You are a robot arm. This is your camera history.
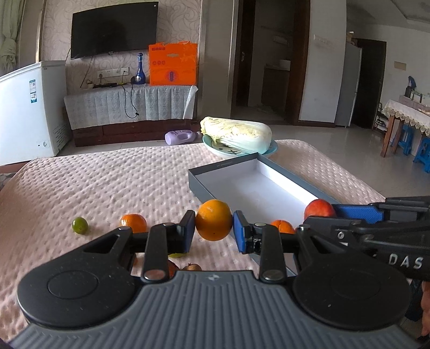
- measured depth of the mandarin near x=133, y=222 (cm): 26
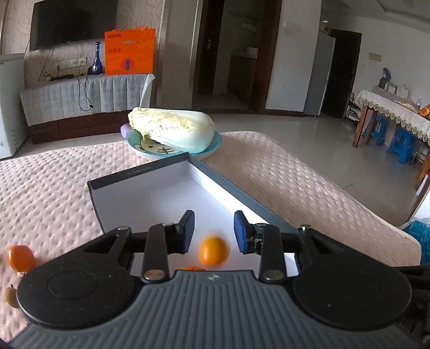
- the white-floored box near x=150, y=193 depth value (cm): 30
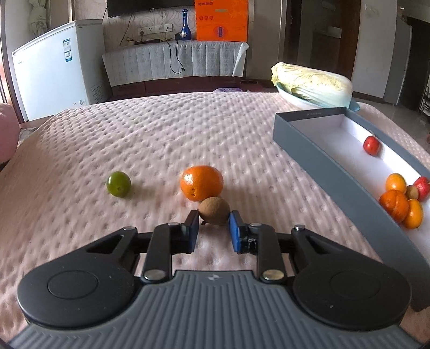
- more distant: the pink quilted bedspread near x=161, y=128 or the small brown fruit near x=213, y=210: pink quilted bedspread
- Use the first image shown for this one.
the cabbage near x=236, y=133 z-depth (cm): 51
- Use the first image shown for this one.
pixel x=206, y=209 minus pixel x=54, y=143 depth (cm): -119
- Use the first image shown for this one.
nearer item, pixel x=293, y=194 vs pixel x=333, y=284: pixel x=333, y=284
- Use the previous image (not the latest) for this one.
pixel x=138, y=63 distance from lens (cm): 136
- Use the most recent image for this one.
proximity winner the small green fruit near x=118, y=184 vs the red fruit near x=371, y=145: small green fruit
